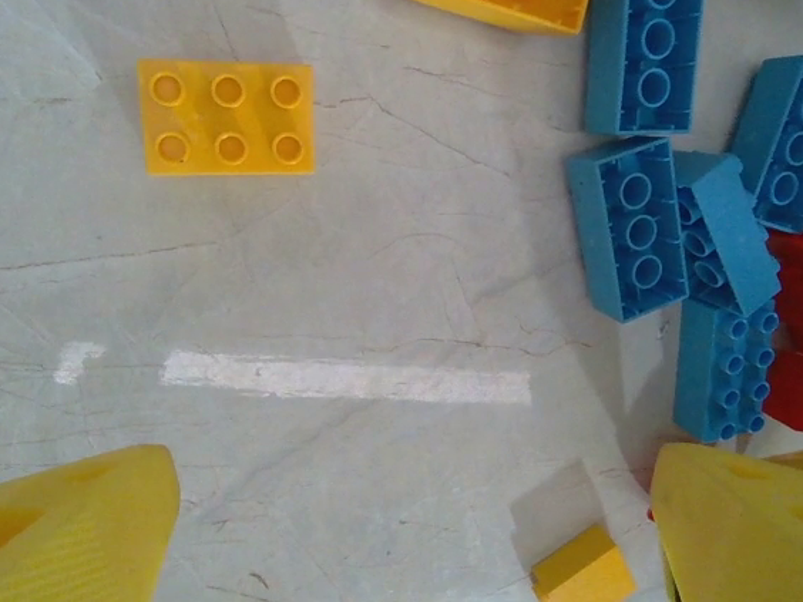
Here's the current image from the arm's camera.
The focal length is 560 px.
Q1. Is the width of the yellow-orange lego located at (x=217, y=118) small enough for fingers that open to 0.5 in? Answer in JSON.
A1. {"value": false}

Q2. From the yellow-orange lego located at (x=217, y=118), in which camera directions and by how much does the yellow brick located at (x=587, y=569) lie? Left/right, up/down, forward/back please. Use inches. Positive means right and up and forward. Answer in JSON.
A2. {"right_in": 5.3, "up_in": -7.1, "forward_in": 3.6}

